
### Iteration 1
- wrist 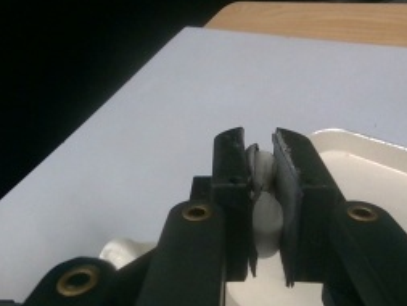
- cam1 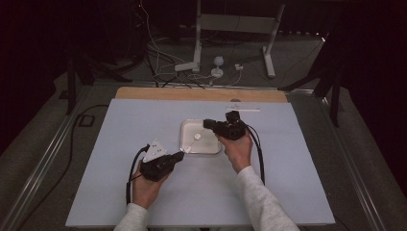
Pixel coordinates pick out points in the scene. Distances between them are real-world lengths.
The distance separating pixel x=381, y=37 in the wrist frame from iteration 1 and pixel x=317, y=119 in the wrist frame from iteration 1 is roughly 14 cm.

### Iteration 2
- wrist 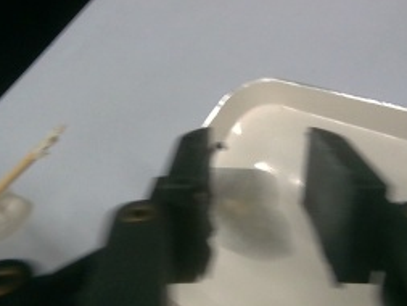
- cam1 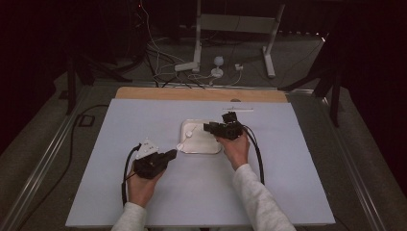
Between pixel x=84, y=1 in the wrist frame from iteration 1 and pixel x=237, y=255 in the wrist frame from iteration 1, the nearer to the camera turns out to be pixel x=237, y=255 in the wrist frame from iteration 1.
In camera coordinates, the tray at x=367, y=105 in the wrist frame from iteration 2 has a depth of 18 cm.
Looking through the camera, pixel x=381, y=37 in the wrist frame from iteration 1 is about 35 cm away.
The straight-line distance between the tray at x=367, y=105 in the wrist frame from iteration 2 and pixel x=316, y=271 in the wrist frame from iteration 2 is 9 cm.
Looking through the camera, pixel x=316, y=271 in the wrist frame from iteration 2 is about 17 cm away.
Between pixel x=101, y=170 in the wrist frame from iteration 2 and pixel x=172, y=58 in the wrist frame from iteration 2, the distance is 12 cm.
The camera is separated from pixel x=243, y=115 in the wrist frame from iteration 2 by 24 cm.
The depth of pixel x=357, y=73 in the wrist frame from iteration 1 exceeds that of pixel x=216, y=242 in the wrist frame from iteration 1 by 24 cm.
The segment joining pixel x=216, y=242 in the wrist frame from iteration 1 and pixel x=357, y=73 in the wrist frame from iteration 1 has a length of 29 cm.
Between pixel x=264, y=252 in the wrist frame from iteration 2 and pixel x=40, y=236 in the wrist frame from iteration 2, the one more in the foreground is pixel x=264, y=252 in the wrist frame from iteration 2.
